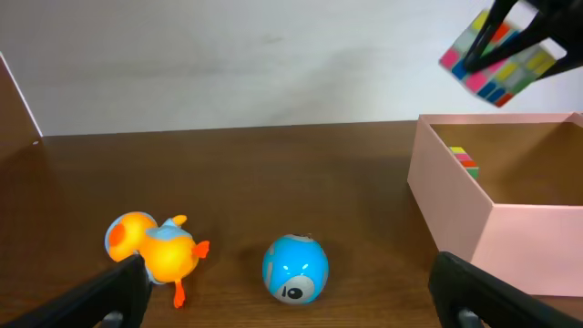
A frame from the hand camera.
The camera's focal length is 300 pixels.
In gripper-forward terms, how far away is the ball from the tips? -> 4.5 inches
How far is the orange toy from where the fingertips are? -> 8.4 inches
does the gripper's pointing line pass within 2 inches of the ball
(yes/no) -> No
